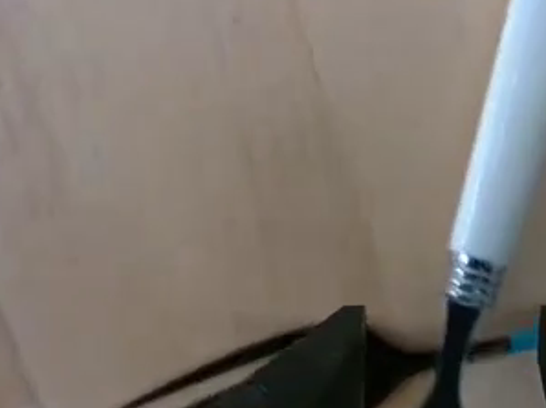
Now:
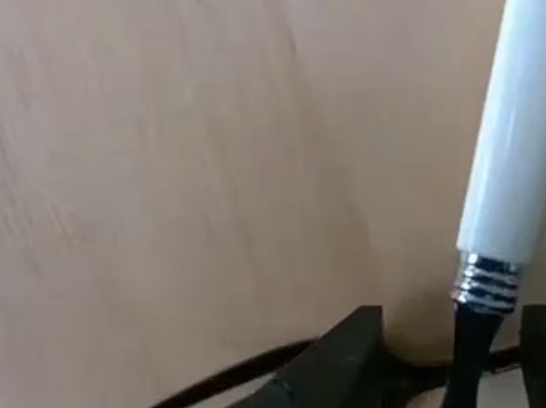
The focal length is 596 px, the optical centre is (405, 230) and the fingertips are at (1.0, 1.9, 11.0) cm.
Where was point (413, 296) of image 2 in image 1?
[407, 290]
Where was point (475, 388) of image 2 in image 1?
[457, 373]
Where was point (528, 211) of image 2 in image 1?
[513, 218]
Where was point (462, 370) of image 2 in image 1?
[450, 357]
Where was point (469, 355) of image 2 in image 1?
[455, 344]
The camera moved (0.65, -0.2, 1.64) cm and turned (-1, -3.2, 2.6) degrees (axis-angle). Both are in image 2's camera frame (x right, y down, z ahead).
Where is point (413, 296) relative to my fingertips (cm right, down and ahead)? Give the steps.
Match in image 1: (407, 290)
Lens distortion: small
Without the rotation = (407, 290) rotated by (1, 3.2, -2.6) degrees = (443, 279)
Shift in x = 443 − 413 = 30 px
Pixels from centre = 443 − 405 = 38 px
Depth = (focal length × move right − pixels from centre × move ahead) / shift = (596 × 0.65 − 38 × 1.64) / 30 = (387.4 − 62.32) / 30 = 325.08 / 30 = 10.8 cm
Right of the camera = (x − centre x) × depth / focal length = (413 − 405) × 10.8 / 596 = 0.1 cm
Down from the camera = (y − centre y) × depth / focal length = (296 − 230) × 10.8 / 596 = 1.2 cm
Offset = (right, down, depth) − fingertips = (0.1, 1.2, 10.8) − (1.0, 1.9, 11.0) = (-0.9, -0.7, -0.2) cm
If I closed now, would that point be between the fingertips? yes
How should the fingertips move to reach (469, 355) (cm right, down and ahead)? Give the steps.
Match in image 1: (455, 344)
Lens distortion: small
Without the rotation = (455, 344) rotated by (1, 3.2, -2.6) degrees = (493, 331)
Shift in x = 493 − 469 = 24 px
Pixels from centre = 493 − 405 = 88 px
Depth = (focal length × move right − pixels from centre × move ahead) / shift = (596 × 0.65 − 88 × 1.64) / 24 = (387.4 − 144.32) / 24 = 243.08 / 24 = 10.1 cm
Right of the camera = (x − centre x) × depth / focal length = (469 − 405) × 10.1 / 596 = 1.1 cm
Down from the camera = (y − centre y) × depth / focal length = (355 − 230) × 10.1 / 596 = 2.1 cm
Offset = (right, down, depth) − fingertips = (1.1, 2.1, 10.1) − (1.0, 1.9, 11.0) = (0.1, 0.2, -0.9) cm
If I closed now, would that point be between the fingertips? yes
